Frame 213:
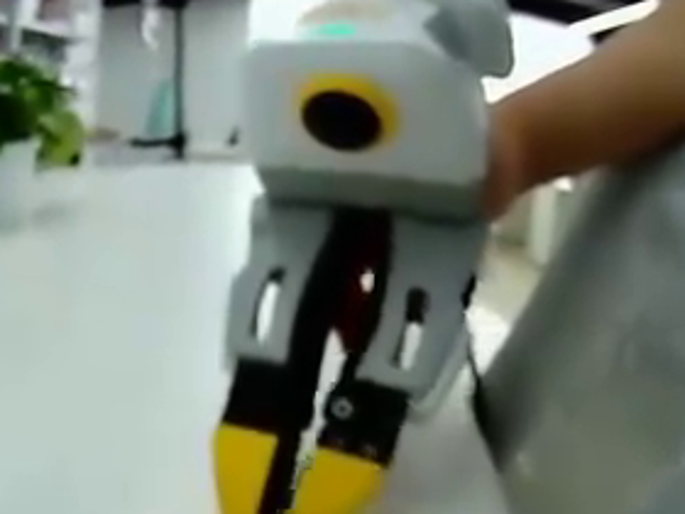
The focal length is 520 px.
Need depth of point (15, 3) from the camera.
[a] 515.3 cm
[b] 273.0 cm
[b]

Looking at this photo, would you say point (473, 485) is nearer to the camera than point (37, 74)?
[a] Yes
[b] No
[a]

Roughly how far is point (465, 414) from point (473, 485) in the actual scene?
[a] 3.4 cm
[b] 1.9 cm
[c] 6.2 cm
[c]

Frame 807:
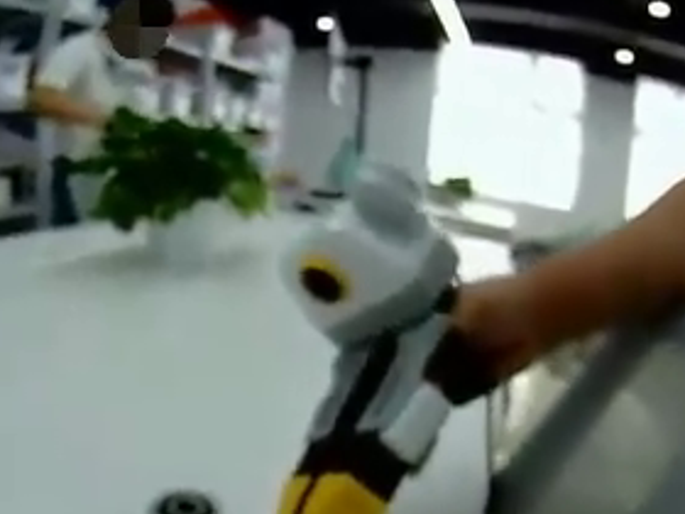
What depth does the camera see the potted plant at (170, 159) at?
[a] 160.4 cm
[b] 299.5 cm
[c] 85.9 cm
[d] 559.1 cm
[c]

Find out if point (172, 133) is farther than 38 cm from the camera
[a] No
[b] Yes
[b]

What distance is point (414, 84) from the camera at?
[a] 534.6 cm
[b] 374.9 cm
[a]

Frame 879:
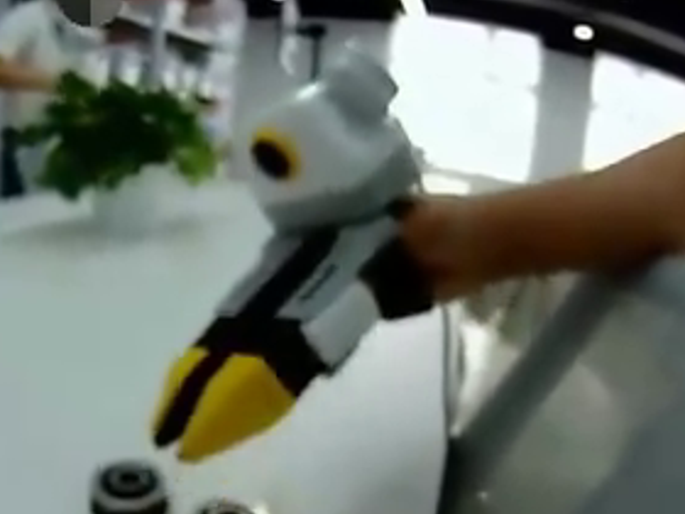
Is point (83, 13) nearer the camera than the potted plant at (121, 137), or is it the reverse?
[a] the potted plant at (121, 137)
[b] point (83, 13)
[a]

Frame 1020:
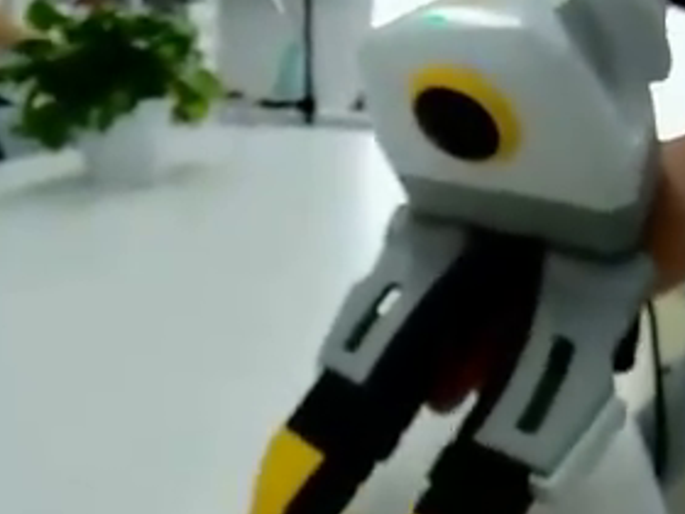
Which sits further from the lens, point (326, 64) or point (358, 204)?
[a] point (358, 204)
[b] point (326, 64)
[b]

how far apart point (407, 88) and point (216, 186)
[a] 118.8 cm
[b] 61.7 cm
[b]

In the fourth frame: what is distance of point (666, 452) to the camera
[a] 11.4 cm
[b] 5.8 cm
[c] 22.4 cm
[c]

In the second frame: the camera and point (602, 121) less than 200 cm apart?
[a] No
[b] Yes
[a]

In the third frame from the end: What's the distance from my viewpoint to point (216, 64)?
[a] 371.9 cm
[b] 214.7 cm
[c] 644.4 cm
[a]

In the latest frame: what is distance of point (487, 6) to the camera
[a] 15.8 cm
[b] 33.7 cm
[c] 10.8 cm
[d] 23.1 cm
[c]

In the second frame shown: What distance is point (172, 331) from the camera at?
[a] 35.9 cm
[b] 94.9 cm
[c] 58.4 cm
[c]

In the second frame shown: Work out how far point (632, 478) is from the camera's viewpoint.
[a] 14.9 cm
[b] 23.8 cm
[b]

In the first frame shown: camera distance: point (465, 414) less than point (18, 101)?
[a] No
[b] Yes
[b]

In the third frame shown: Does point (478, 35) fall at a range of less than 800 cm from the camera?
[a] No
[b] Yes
[b]

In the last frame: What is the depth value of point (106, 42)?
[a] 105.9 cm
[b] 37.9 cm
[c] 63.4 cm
[c]

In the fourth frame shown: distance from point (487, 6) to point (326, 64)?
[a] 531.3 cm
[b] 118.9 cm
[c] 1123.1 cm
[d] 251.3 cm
[a]

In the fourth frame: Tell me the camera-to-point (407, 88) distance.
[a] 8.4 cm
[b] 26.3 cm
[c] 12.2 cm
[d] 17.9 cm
[c]

